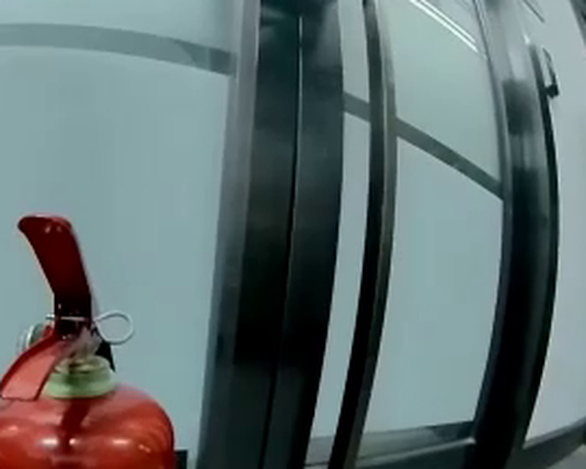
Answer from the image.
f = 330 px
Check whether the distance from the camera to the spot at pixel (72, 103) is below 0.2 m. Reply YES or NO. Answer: NO
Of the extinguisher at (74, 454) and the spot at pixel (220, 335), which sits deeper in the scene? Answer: the spot at pixel (220, 335)
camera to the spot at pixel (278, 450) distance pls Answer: around 0.483 m
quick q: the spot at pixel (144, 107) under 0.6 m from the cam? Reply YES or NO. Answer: YES
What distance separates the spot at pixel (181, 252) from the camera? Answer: around 0.458 m
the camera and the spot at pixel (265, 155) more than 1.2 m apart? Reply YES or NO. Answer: NO
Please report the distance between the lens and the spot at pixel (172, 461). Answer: around 0.159 m
